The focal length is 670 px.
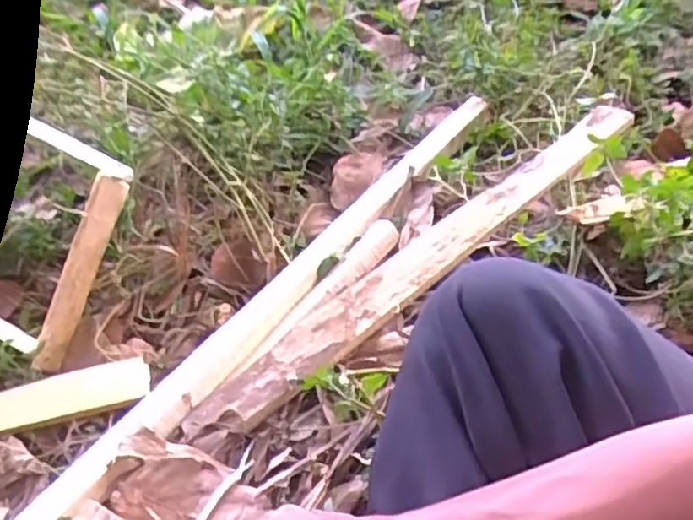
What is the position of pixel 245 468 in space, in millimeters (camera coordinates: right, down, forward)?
(-91, 187, 601)

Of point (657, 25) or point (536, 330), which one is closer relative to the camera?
point (536, 330)

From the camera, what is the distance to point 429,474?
434mm

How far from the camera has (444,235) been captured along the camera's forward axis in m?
0.747

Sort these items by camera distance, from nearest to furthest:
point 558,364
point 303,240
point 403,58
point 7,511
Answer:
point 558,364 → point 7,511 → point 303,240 → point 403,58

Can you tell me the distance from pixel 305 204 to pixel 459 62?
0.299 m

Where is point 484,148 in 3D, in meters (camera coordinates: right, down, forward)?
(0.192, -0.154, 0.929)

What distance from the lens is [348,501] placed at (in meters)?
0.585

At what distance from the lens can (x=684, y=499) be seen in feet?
1.022

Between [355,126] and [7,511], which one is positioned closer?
[7,511]

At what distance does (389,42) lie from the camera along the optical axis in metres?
1.155

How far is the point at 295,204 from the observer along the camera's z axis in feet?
2.802

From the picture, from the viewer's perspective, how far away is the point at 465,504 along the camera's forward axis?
38.8 centimetres

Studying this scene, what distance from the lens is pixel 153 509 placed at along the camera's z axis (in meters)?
0.592

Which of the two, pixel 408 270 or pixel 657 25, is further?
pixel 657 25

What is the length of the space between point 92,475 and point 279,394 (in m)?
0.185

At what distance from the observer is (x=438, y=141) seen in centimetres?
110.3

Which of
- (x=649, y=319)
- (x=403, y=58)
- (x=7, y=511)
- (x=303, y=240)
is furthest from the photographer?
(x=403, y=58)

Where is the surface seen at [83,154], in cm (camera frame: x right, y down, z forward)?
(-28.9, -11.7, 73.9)

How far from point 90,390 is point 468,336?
17.41 inches

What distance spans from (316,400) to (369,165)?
1.244ft

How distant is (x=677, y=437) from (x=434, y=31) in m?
0.960

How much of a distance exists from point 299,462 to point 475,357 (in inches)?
9.44
